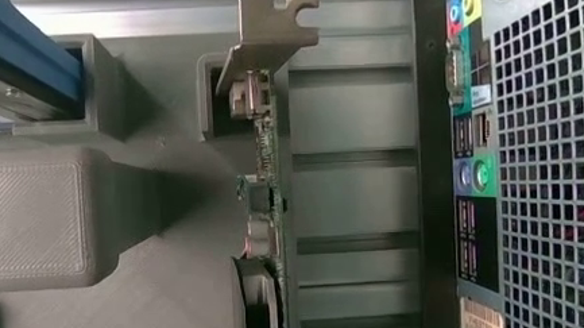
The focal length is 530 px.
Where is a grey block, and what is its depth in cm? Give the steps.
Position in the image: (50, 215)
Edge pixels: (55, 147), (63, 287)
Apparent size = √((63 − 55)² + (287 − 147)²) = 140 px
Physical size ≈ 2.8 cm
Distance from the camera = focal length × physical size ÷ apparent size = 530 × 2.8 ÷ 140 = 10.6 cm
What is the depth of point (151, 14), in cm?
24.8
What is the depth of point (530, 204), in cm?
17.7
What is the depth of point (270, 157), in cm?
17.4
